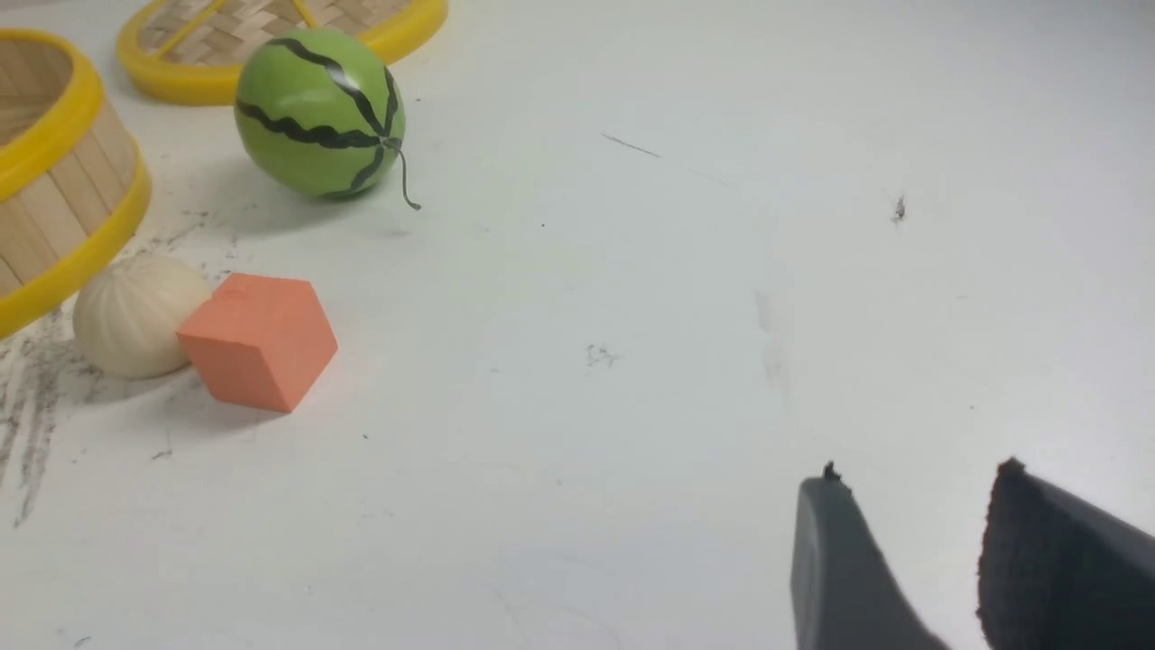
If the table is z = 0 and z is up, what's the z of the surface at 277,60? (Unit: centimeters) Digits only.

7.3

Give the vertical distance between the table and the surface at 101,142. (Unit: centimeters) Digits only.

4.4

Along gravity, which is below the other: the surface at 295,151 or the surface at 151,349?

surface at 151,349

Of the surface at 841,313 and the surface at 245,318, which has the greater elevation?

surface at 245,318

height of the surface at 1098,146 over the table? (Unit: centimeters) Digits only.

0.0

